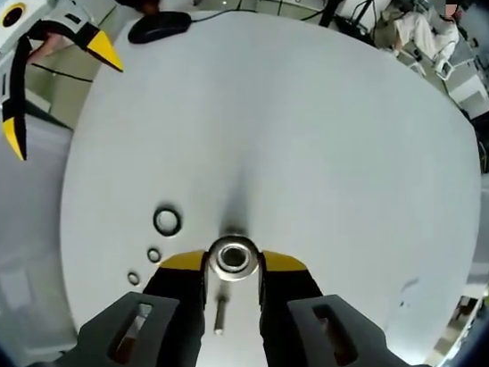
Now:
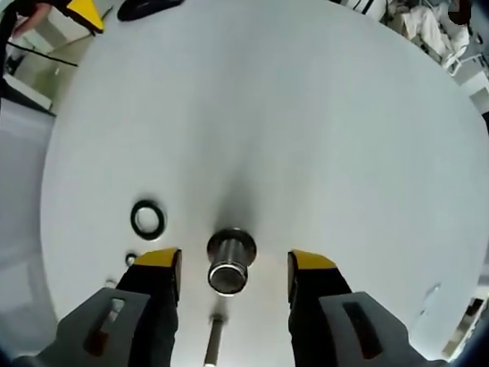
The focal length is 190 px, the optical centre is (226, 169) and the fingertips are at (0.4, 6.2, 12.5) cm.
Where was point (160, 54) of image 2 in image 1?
[170, 81]
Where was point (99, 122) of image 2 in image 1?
[119, 139]
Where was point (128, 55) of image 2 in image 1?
[140, 79]
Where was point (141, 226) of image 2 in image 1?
[162, 225]
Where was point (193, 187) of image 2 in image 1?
[204, 194]
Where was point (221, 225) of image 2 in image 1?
[227, 223]
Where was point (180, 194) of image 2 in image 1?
[193, 199]
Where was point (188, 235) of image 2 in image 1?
[201, 231]
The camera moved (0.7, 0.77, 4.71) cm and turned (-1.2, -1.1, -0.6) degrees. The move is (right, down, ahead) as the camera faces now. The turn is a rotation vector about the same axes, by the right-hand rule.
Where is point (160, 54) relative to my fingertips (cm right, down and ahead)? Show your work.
In image 1: (170, 81)
Lens distortion: too large to triangulate
Depth ≈ 17.6 cm
Right of the camera ≈ -7.5 cm
Down from the camera ≈ -13.1 cm
From the fingertips = (right, down, depth) − fingertips = (-7.5, -13.1, 17.6) − (0.4, 6.2, 12.5) = (-7.9, -19.3, 5.1) cm
Is that point where the fingertips would close? no
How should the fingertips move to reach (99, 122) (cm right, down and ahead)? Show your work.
In image 1: (119, 139)
Lens distortion: too large to triangulate
Depth ≈ 16.9 cm
Right of the camera ≈ -13.9 cm
Down from the camera ≈ -5.2 cm
From the fingertips = (right, down, depth) − fingertips = (-13.9, -5.2, 16.9) − (0.4, 6.2, 12.5) = (-14.3, -11.4, 4.4) cm
Is that point where the fingertips would close? no
